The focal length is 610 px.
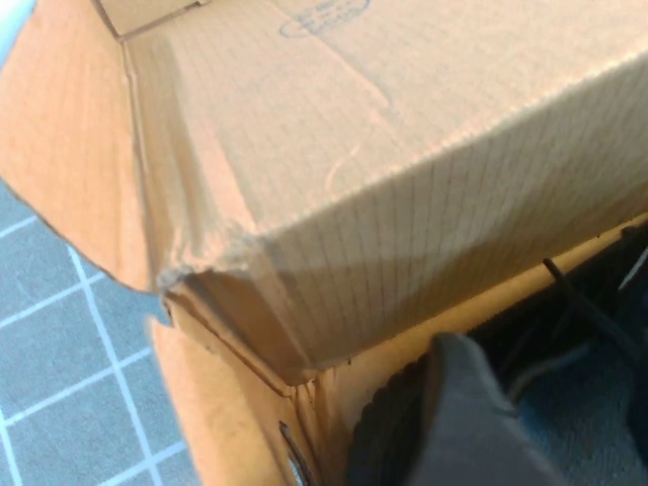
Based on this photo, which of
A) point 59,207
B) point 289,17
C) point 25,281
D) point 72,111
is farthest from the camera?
point 25,281

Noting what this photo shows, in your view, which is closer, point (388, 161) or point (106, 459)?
point (388, 161)

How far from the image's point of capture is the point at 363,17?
169 mm

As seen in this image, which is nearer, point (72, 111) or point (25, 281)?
point (72, 111)

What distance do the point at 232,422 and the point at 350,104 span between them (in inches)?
2.87

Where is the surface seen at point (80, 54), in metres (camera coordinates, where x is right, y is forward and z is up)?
(-0.066, 0.170, 0.056)

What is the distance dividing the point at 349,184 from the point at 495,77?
0.127 feet

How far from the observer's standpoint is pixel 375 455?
19.0cm

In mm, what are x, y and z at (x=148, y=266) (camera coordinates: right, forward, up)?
(-35, 123, -2)

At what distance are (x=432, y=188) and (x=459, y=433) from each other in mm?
65

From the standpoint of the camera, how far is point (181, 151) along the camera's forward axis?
14.6 centimetres

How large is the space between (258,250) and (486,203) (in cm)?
5.9

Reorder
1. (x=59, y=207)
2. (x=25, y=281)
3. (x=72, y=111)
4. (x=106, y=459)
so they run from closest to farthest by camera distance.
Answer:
1. (x=59, y=207)
2. (x=72, y=111)
3. (x=106, y=459)
4. (x=25, y=281)

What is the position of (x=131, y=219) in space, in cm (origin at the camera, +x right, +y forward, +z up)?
(-4.0, 13.1, 0.8)

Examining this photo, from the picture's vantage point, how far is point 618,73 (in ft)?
0.39

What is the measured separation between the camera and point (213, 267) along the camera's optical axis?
0.12 meters

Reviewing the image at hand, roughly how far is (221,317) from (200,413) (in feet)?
0.10

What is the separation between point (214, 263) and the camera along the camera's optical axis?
12.0cm

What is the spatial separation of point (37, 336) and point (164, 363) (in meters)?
0.17

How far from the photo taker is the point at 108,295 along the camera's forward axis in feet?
0.85

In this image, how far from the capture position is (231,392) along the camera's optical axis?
0.12 meters

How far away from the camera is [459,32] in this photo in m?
0.14

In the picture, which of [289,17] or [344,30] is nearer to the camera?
[344,30]
